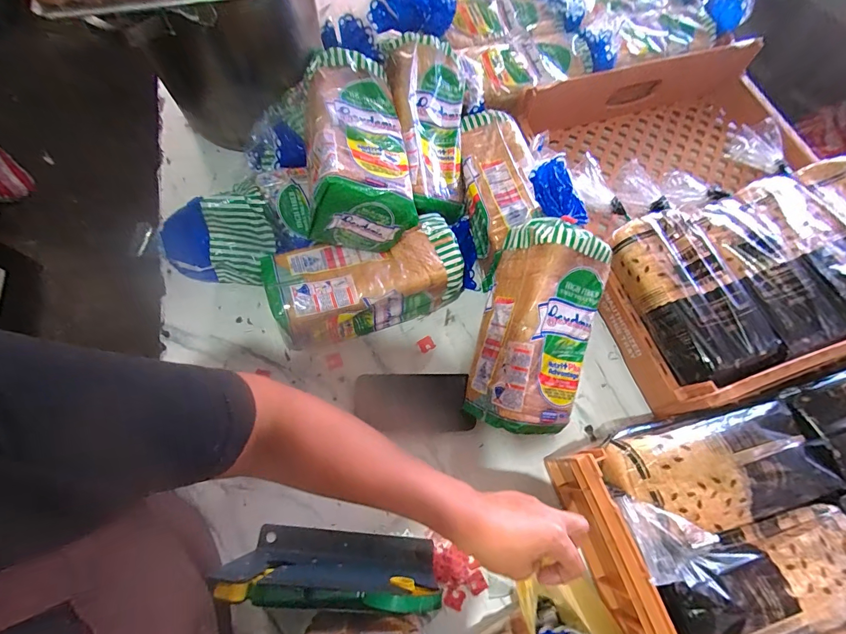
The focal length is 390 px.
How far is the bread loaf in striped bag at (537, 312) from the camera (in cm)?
52.3
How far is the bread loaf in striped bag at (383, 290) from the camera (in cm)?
56.0
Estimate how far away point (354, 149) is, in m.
0.484
